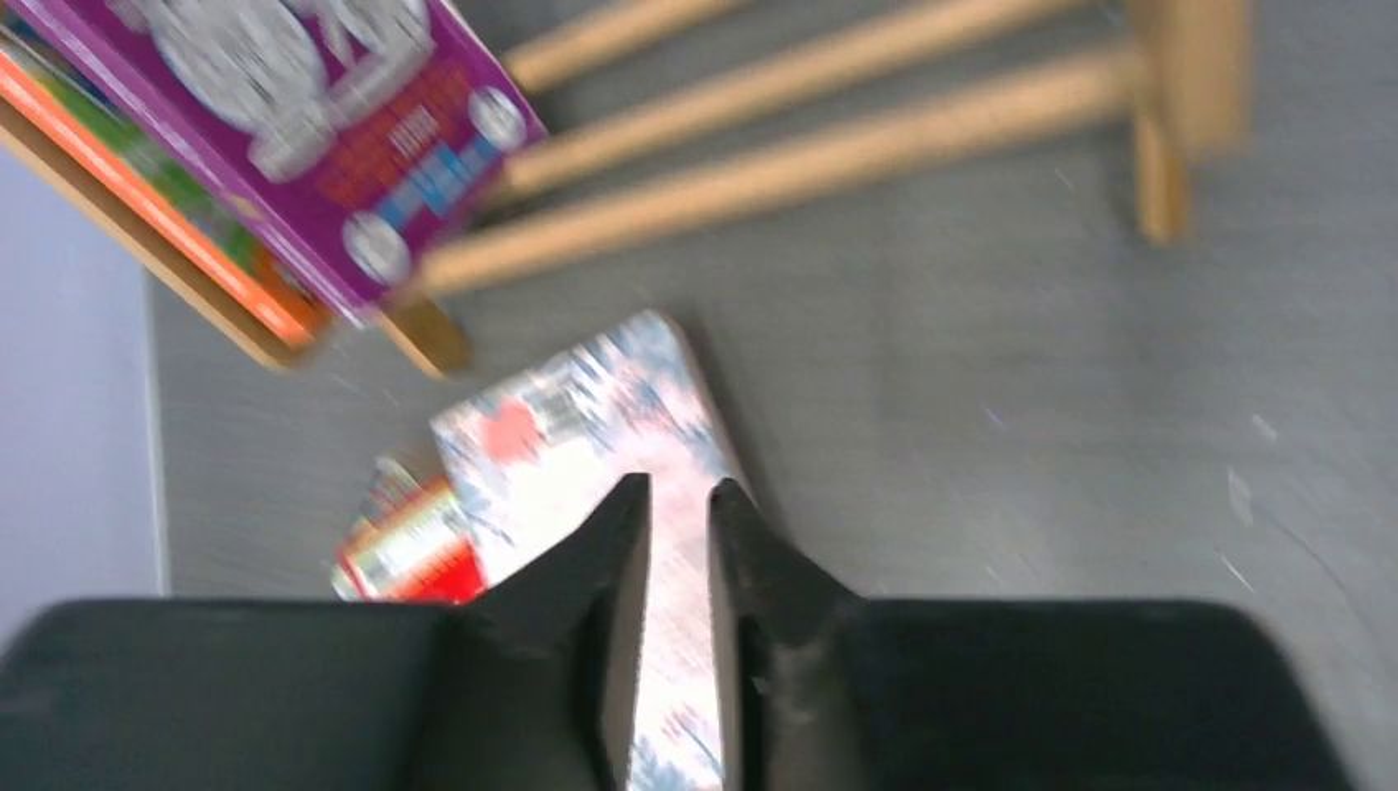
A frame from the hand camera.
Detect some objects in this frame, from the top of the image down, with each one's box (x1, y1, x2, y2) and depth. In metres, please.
purple book: [10, 0, 544, 320], 0.262 m
wooden rack: [0, 0, 1251, 376], 0.153 m
orange book: [0, 35, 331, 346], 0.269 m
white floral book: [432, 311, 739, 791], 0.327 m

